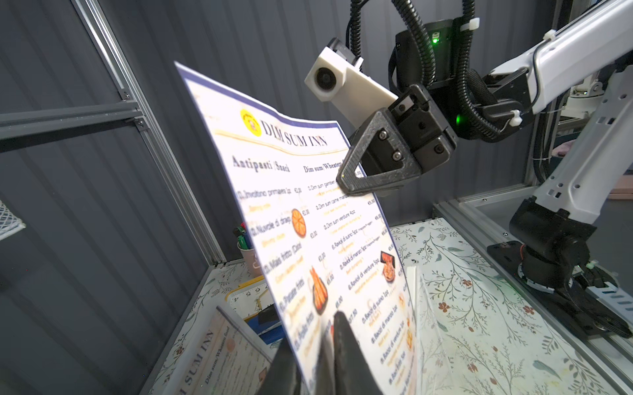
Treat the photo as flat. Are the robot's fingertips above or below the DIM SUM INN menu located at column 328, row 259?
Below.

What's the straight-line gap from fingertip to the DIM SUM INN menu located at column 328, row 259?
About 1.3 inches.

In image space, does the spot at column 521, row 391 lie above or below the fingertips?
Below.

